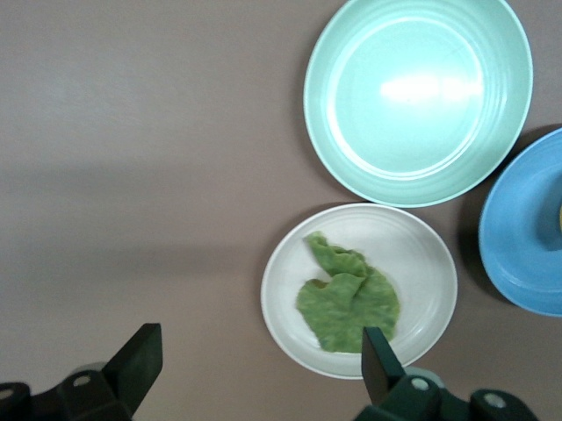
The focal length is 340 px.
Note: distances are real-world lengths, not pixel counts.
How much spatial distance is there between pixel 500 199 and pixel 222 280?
11.65 inches

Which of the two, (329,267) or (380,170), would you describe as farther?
(329,267)

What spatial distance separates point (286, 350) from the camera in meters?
0.37

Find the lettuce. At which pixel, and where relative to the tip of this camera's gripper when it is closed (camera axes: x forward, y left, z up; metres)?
[346, 302], offset (0.188, -0.075, -0.029)

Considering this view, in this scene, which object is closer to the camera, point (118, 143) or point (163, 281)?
point (118, 143)

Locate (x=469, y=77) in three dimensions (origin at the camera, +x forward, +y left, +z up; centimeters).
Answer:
(30.9, -17.0, 12.5)

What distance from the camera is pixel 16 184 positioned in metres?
0.35

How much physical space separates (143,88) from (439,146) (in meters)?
0.29

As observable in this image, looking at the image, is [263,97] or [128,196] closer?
[263,97]

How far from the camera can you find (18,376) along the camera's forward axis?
1.345ft

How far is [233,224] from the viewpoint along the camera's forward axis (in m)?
0.36

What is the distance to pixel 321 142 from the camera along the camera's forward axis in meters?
0.31

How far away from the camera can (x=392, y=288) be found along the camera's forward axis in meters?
0.36

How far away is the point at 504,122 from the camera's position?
1.005ft

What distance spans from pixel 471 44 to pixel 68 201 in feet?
1.38

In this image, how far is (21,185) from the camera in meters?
0.35

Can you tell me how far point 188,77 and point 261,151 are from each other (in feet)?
0.32

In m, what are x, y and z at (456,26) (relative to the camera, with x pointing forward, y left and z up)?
(0.298, -0.152, 0.166)
